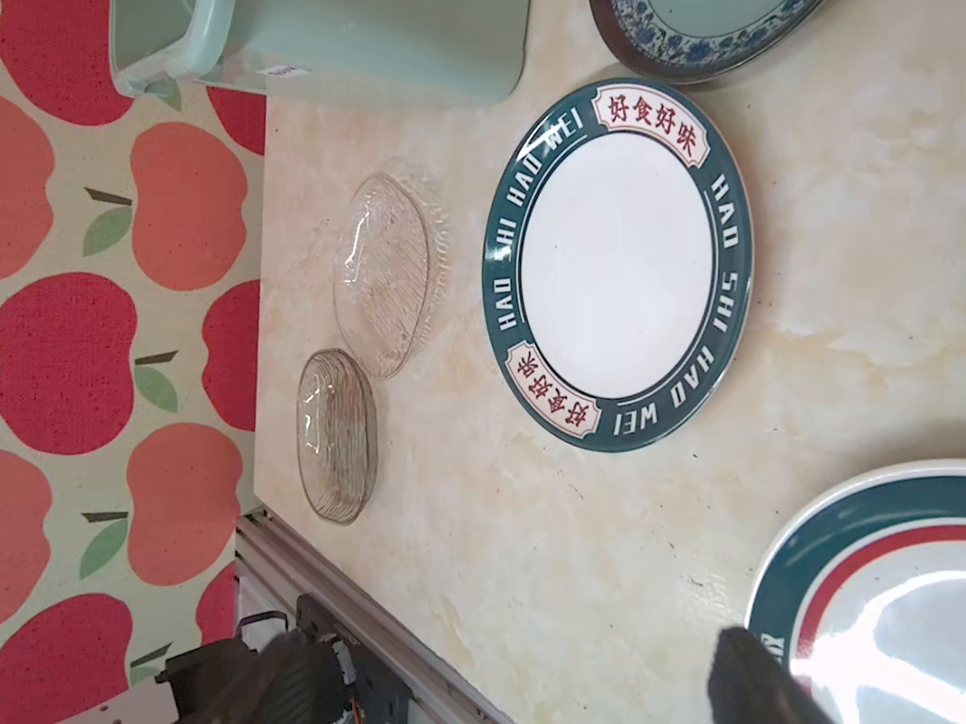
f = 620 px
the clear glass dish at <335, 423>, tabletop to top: 1.7 centimetres
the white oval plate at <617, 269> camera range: 33.5 centimetres
